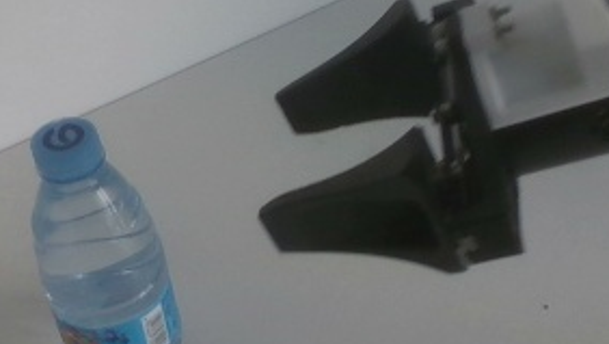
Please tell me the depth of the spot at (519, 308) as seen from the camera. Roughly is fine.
approximately 592 millimeters
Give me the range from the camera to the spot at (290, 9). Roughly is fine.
approximately 806 millimeters
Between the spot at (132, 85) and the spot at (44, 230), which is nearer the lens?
the spot at (44, 230)
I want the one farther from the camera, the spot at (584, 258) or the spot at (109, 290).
the spot at (584, 258)
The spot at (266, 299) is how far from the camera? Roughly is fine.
approximately 612 millimeters
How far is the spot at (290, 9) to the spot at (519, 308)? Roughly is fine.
approximately 334 millimeters
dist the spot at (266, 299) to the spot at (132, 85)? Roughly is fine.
approximately 232 millimeters
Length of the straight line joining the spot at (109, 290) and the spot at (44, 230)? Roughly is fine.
approximately 44 millimeters
